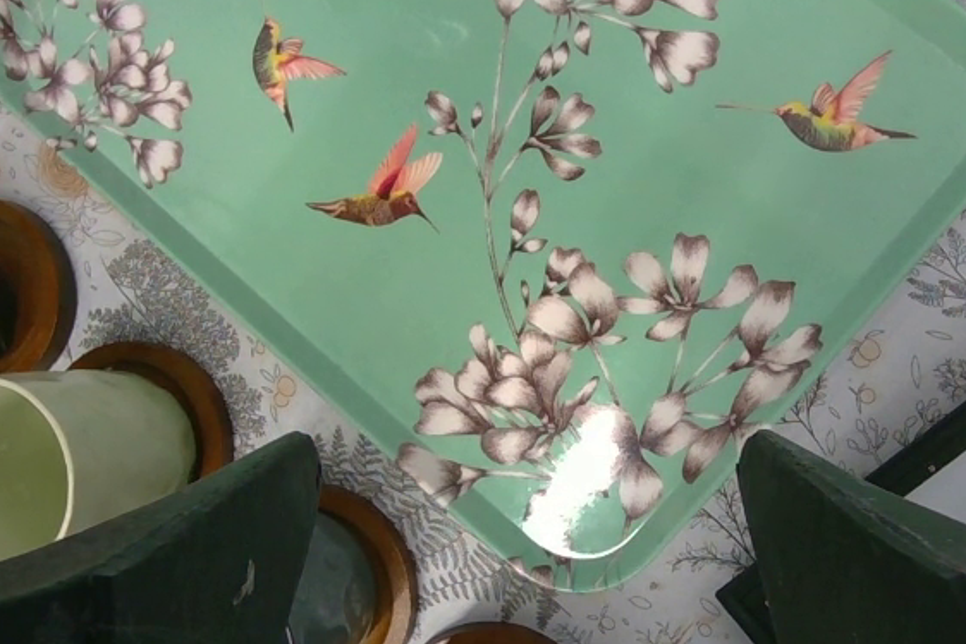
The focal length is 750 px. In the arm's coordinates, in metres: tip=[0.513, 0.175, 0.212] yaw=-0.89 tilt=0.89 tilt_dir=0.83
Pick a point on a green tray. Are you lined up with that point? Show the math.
Green tray: pixel (559, 340)
Where the gripper would land if it went straight down: (614, 394)
Gap right in the picture: about -0.026 m
Gap up in the picture: about 0.025 m
Picture right, in the arm's axes = (cos(yaw), sin(yaw)) = (cos(-0.89), sin(-0.89)) = (0.629, -0.777)
Picture up, in the arm's axes = (-sin(yaw), cos(yaw)) = (0.777, 0.629)
Move = gap right * picture right + gap up * picture up = -0.026 * (0.629, -0.777) + 0.025 * (0.777, 0.629) = (0.003, 0.036) m
New position = tip + move = (0.513, 0.175) + (0.003, 0.036) = (0.516, 0.211) m
Distance to move = sqrt(0.003^2 + 0.036^2) = 0.036 m
Lined up (within 0.02 m)? 0.036 >= 0.02, so no
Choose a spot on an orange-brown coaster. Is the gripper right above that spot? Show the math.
Orange-brown coaster: pixel (158, 363)
Where the gripper would land if it went straight down: (614, 394)
Gap right in the picture: about -0.238 m
Gap up in the picture: about 0.015 m
Picture right, in the arm's axes = (cos(yaw), sin(yaw)) = (cos(-0.89), sin(-0.89)) = (0.629, -0.777)
Picture up, in the arm's axes = (-sin(yaw), cos(yaw)) = (0.777, 0.629)
Move = gap right * picture right + gap up * picture up = -0.238 * (0.629, -0.777) + 0.015 * (0.777, 0.629) = (-0.138, 0.194) m
New position = tip + move = (0.513, 0.175) + (-0.138, 0.194) = (0.375, 0.369) m
Distance to move = sqrt((-0.138)^2 + 0.194^2) = 0.238 m
Lined up (within 0.02 m)? 0.238 >= 0.02, so no
